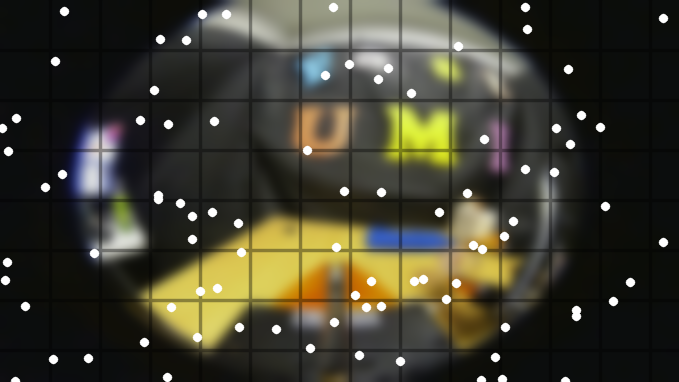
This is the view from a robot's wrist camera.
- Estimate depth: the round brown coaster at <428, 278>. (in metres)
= 0.329
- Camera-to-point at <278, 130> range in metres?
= 0.754
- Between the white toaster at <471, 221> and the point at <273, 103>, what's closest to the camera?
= white toaster at <471, 221>
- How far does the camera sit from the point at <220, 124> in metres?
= 0.592
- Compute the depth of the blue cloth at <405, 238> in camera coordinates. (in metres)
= 0.539
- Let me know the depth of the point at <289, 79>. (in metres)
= 0.736
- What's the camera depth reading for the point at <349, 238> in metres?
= 0.584
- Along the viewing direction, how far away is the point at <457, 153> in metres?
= 0.598
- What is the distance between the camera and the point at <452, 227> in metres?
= 0.588
